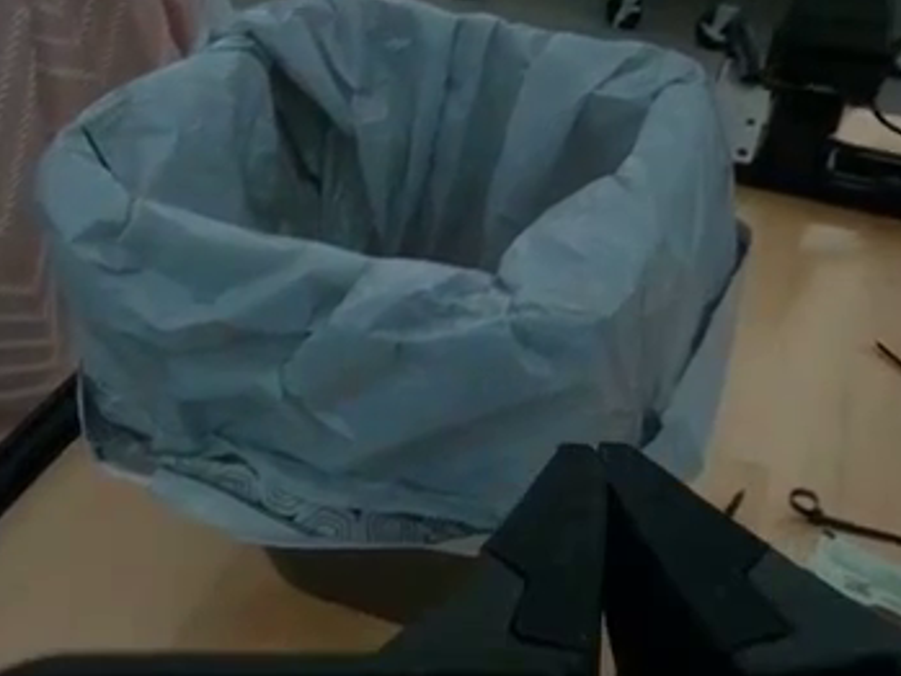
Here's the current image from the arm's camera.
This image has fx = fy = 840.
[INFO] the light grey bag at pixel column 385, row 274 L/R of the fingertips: left
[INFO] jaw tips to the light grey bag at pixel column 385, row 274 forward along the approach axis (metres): 0.11
